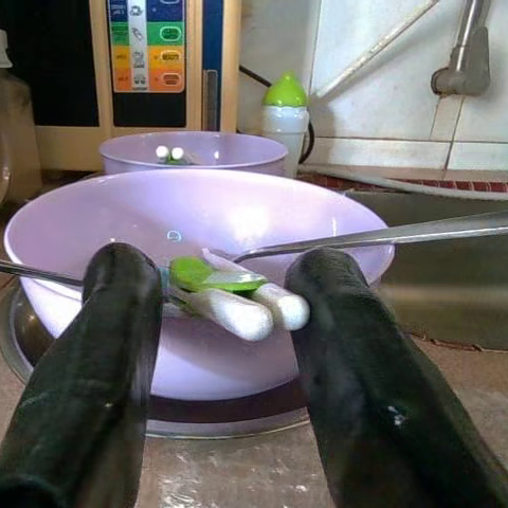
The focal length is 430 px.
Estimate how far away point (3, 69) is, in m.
0.317
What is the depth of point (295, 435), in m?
0.156
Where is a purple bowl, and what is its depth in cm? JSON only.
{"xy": [214, 150], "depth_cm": 38.3}
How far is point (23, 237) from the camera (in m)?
0.165
